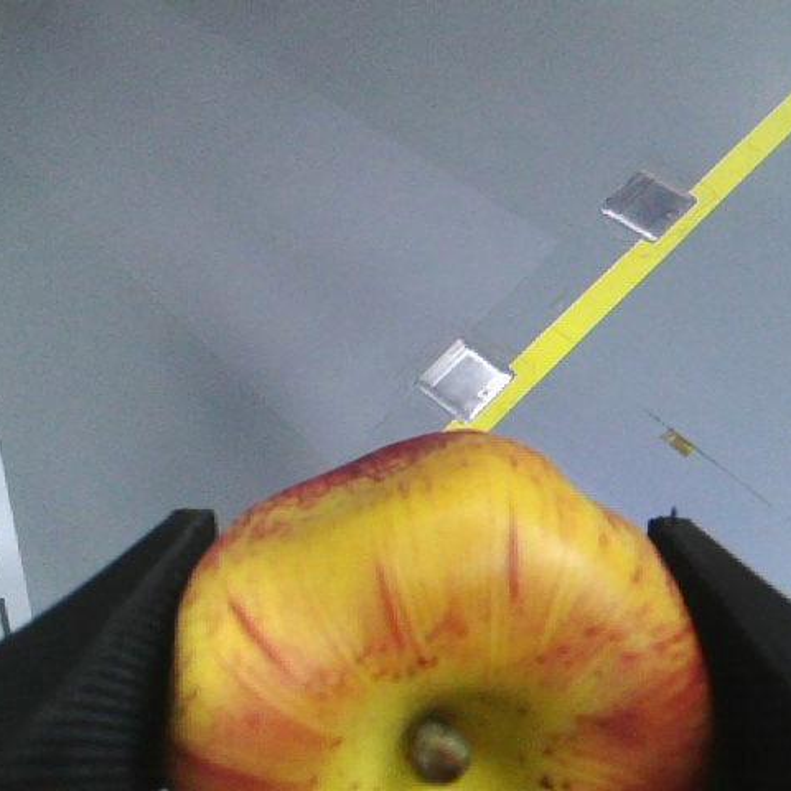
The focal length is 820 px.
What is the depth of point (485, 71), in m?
1.627
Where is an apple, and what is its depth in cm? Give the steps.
Pixel: (429, 617)
Endpoints: (180, 610), (686, 610)
Size in the image = 686 - 180 = 506 px
Physical size ~ 6.2 cm
Depth = focal length * physical size / size in the image = 820 * 6.2 / 506 = 10.0 cm
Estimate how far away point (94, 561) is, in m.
1.196
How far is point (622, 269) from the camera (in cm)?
132.0
